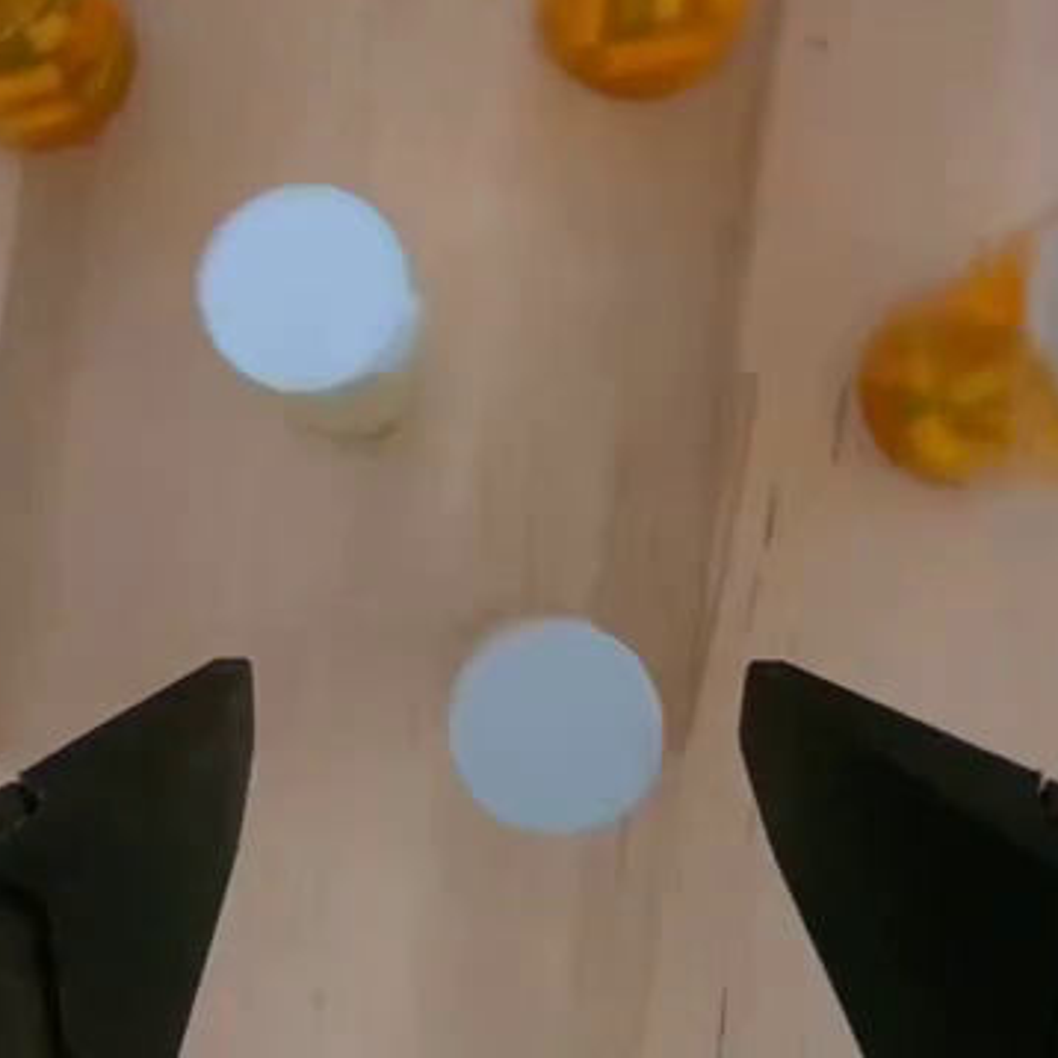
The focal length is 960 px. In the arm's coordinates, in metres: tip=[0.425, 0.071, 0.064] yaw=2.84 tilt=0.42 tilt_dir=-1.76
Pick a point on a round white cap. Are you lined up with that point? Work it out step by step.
Round white cap: at (554, 693)
Going straight down, the gripper lands at: (515, 689)
Offset right in the picture ≈ 0.005 m
Offset up in the picture ≈ 0.000 m
Picture right, in the arm's axes = (cos(yaw), sin(yaw)) = (cos(2.84), sin(2.84)) = (-0.955, 0.297)
Picture up, in the arm's axes = (-sin(yaw), cos(yaw)) = (-0.297, -0.955)
Move = offset right · picture right + offset up · picture up = 0.005 · (-0.955, 0.297) + 0.000 · (-0.297, -0.955) = (-0.005, 0.001) m
New position = tip + move = (0.425, 0.071) + (-0.005, 0.001) = (0.420, 0.072) m
Distance to move = √((-0.005)² + 0.001²) = 0.005 m
Lined up (within 0.02 m)? 0.005 < 0.02, so yes
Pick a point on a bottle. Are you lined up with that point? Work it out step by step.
Bottle: at (639, 42)
Going straight down, the gripper lands at: (515, 689)
Offset right in the picture ≈ 0.024 m
Offset up in the picture ≈ 0.108 m
Picture right, in the arm's axes = (cos(yaw), sin(yaw)) = (cos(2.84), sin(2.84)) = (-0.955, 0.297)
Picture up, in the arm's axes = (-sin(yaw), cos(yaw)) = (-0.297, -0.955)
Move = offset right · picture right + offset up · picture up = 0.024 · (-0.955, 0.297) + 0.108 · (-0.297, -0.955) = (-0.055, -0.096) m
New position = tip + move = (0.425, 0.071) + (-0.055, -0.096) = (0.370, -0.025) m
Distance to move = √((-0.055)² + (-0.096)²) = 0.111 m
Lined up (within 0.02 m)? 0.111 ≥ 0.02, so no
